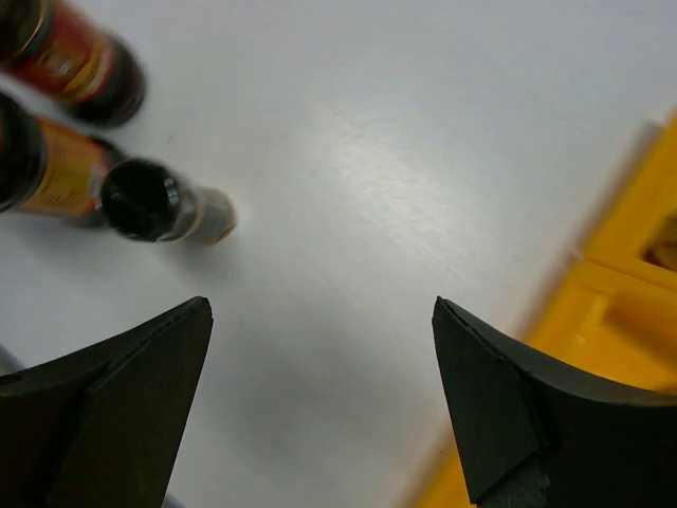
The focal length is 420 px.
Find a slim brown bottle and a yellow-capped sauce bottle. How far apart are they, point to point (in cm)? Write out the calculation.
Slim brown bottle: pixel (53, 48), depth ≈ 21.8 cm
Yellow-capped sauce bottle: pixel (55, 168), depth ≈ 21.7 cm
Difference across the image ≈ 6.4 cm
Depth difference = 21.8 - 21.7 = 0.1 cm
Total distance = √(difference across the image² + depth difference²) = √(6.4² + 0.1²) = 6.4 cm
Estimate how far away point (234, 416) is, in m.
0.304
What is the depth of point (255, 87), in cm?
30.2
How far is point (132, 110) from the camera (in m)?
0.297
